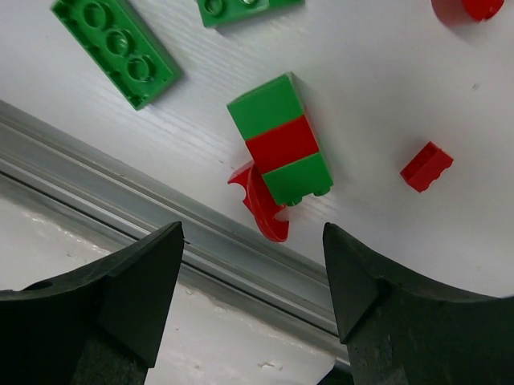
Q: tool tip to the green lego at column 108, row 27, distance please
Answer in a sentence.
A: The gap is 0.13 m.
Q: how much distance between gripper fingers and the green brick at column 271, row 104
Answer in a sentence.
A: The green brick at column 271, row 104 is 0.06 m away.
